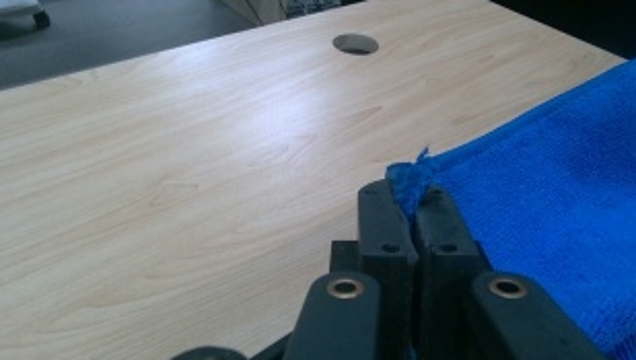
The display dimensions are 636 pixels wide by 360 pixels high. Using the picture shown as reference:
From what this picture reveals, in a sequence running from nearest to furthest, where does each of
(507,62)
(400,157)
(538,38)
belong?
(400,157) < (507,62) < (538,38)

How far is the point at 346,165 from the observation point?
327 millimetres

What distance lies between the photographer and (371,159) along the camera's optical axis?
13.13 inches

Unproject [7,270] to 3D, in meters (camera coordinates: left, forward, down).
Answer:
(0.166, 0.250, 0.049)

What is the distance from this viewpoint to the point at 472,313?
6.8 centimetres

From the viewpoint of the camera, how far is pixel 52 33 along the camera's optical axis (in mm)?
1696

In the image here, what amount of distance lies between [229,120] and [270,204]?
0.331 ft

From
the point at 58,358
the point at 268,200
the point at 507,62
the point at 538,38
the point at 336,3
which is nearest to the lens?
the point at 58,358

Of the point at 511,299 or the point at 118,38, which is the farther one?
the point at 118,38

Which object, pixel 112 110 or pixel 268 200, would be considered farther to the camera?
pixel 112 110

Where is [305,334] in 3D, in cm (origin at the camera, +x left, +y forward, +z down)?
(0.2, 6.2, 2.2)

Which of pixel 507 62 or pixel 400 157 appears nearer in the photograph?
pixel 400 157

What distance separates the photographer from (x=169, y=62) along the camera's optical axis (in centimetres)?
42.5

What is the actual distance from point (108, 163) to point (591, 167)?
0.296 metres

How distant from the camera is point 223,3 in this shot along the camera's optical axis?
1.987 metres

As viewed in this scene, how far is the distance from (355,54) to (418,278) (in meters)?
0.404

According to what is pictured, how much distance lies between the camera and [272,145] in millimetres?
341

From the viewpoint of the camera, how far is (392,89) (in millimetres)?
411

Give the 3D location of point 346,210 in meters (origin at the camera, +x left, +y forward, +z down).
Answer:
(-0.020, 0.293, 0.020)

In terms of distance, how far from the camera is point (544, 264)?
0.572 feet

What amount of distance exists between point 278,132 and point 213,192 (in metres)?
0.079

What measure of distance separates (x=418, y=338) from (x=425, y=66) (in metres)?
0.402

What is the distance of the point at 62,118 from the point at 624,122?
0.372m
